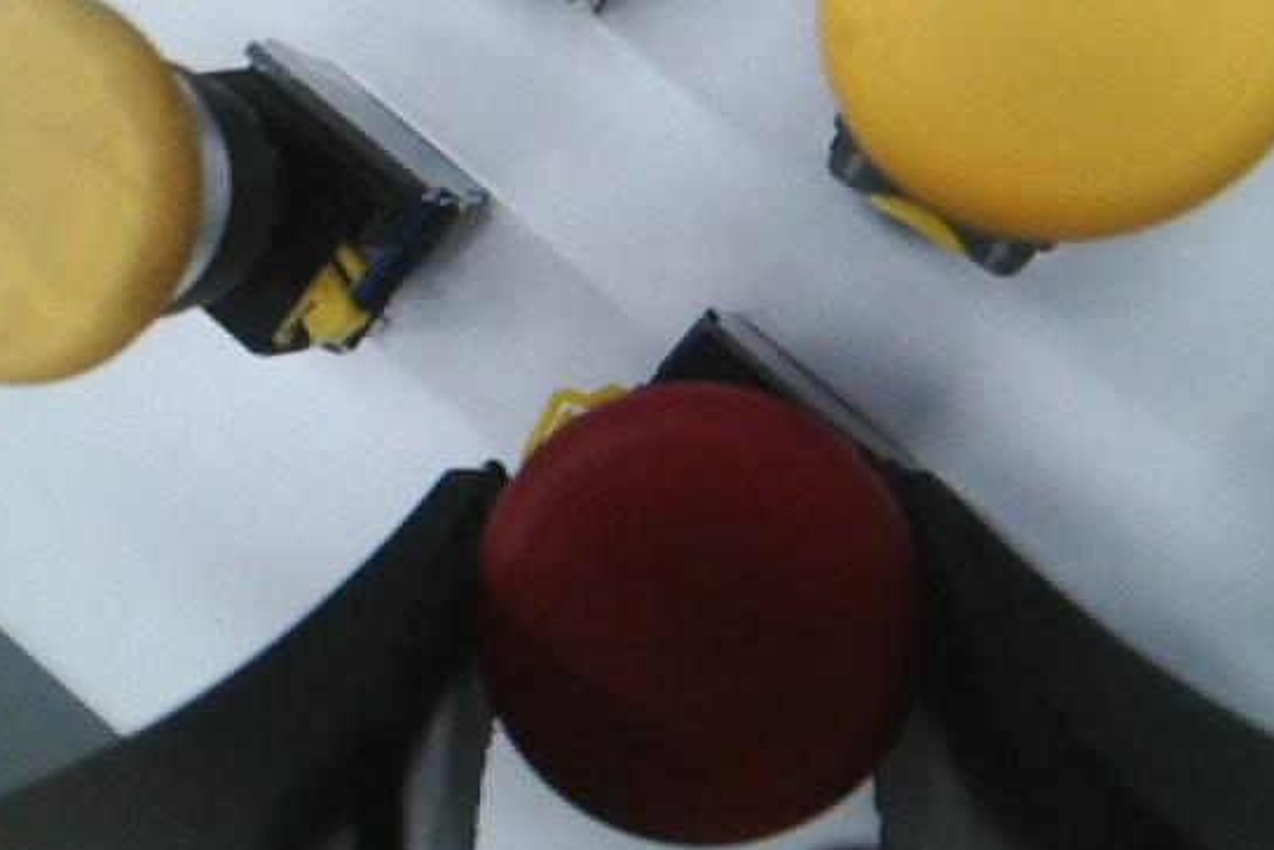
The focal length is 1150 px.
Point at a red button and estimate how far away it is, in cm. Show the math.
Pixel: (701, 595)
Edges: (699, 385), (699, 841)
Span in pixels = 841 - 385 = 456 px
True span ≈ 3.8 cm
Distance from the camera = focal length · true span / span in pixels = 1150 · 3.8 / 456 = 9.6 cm
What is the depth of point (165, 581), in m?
0.188
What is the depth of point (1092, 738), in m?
0.071
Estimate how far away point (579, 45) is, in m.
0.172
